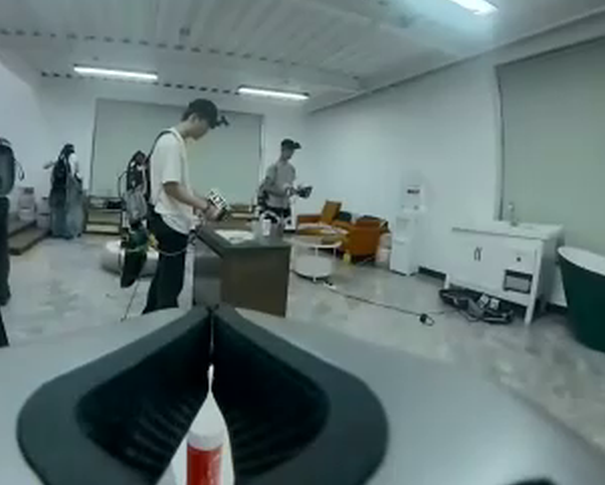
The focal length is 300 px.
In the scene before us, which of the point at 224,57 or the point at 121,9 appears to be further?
the point at 224,57

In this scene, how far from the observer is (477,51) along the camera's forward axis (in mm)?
2863

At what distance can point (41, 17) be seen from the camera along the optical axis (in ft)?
5.966

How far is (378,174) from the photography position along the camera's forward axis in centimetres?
471.5

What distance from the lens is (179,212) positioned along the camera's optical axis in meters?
1.692

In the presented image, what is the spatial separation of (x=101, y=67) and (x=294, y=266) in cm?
369.6

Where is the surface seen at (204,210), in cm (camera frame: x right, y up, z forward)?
(-56.3, 17.3, 169.2)

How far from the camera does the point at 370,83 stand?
4.341 meters

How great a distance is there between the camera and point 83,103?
12.626 feet

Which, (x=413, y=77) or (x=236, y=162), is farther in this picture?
(x=236, y=162)

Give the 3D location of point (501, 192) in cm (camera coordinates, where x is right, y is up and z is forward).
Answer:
(220.5, 43.9, 322.0)

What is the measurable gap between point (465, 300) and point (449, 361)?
0.986 metres

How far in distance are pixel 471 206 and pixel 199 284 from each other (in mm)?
3099

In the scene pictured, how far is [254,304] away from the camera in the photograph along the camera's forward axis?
197.4 centimetres

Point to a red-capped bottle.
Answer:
(206,465)

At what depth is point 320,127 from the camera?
225.62 inches

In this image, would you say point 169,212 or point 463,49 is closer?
point 169,212

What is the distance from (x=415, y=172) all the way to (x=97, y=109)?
515.3cm
